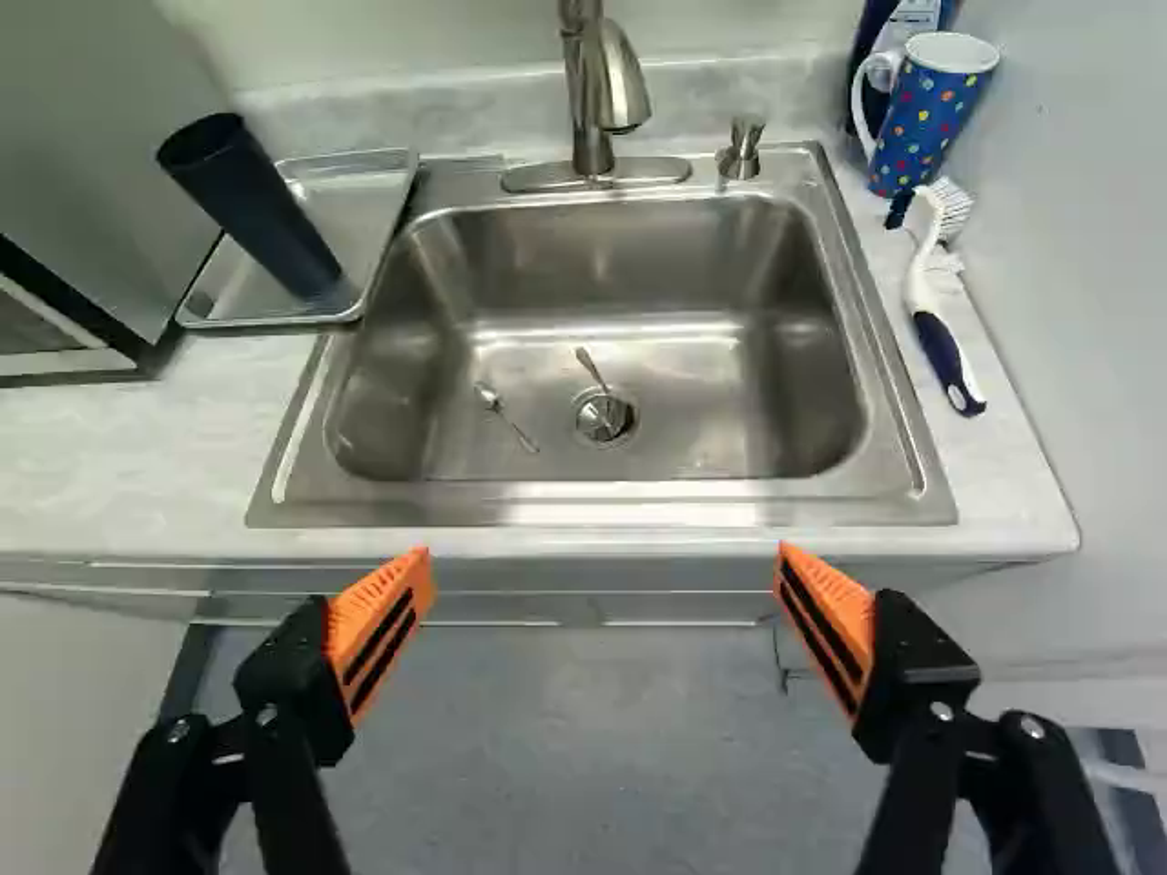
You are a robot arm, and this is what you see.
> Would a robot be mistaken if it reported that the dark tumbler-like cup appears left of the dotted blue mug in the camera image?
No
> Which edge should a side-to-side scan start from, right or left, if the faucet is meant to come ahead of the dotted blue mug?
Left
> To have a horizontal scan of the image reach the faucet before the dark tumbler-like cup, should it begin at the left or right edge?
Right
